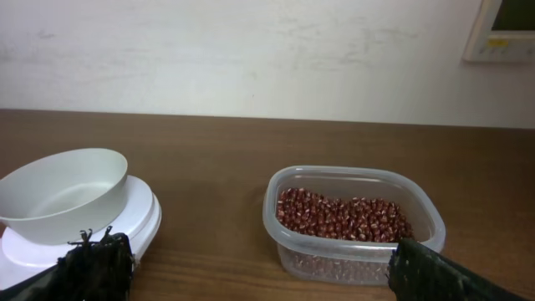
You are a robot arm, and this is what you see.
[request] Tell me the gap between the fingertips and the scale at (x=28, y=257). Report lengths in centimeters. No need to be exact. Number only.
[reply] 27
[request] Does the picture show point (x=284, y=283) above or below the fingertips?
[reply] below
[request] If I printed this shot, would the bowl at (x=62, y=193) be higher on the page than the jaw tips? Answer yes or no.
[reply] yes
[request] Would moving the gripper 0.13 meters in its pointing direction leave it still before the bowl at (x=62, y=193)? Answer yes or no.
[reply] yes
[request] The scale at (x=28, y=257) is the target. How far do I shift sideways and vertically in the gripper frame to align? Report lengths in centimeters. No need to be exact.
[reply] left 22, down 12
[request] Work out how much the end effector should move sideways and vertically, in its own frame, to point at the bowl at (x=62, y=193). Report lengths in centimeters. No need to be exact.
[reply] left 24, down 11
